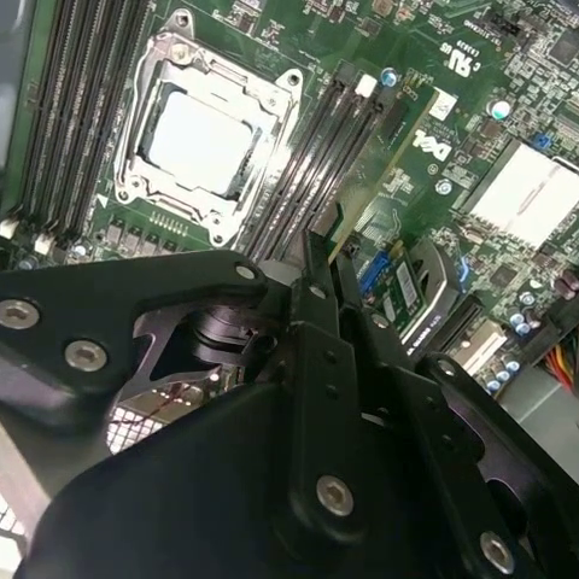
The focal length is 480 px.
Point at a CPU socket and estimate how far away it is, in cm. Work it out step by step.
Pixel: (208, 123)
Opposite edges: (132, 96), (277, 164)
Apparent size = √((277 - 132)² + (164 - 96)²) = 160 px
Physical size ≈ 7.7 cm
Distance from the camera = focal length × physical size / apparent size = 480 × 7.7 / 160 = 23.1 cm
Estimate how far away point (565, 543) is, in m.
0.082
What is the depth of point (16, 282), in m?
0.079
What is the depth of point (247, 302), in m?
0.115
